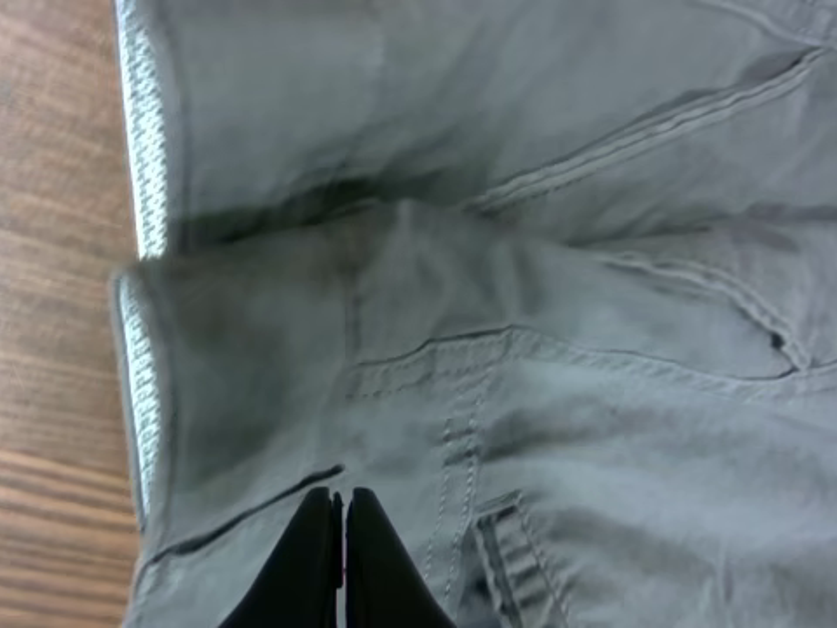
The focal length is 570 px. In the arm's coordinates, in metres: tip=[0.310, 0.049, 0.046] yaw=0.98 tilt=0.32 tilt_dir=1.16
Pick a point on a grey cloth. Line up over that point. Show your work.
Grey cloth: at (564, 330)
Where the gripper would land: (279, 374)
Offset right in the picture ≈ 0.086 m
Offset up in the picture ≈ 0.000 m
Picture right, in the arm's axes = (cos(yaw), sin(yaw)) = (cos(0.98), sin(0.98)) = (0.557, 0.830)
Picture up, in the arm's axes = (-sin(yaw), cos(yaw)) = (-0.830, 0.557)
Move = offset right × picture right + offset up × picture up = 0.086 × (0.557, 0.830) + 0.000 × (-0.830, 0.557) = (0.048, 0.071) m
Target = tip + move = (0.310, 0.049) + (0.048, 0.071) = (0.358, 0.120) m
Length of the move = √(0.048² + 0.071²) = 0.086 m
Lined up before the move (within 0.02 m)? 0.086 ≥ 0.02, so no
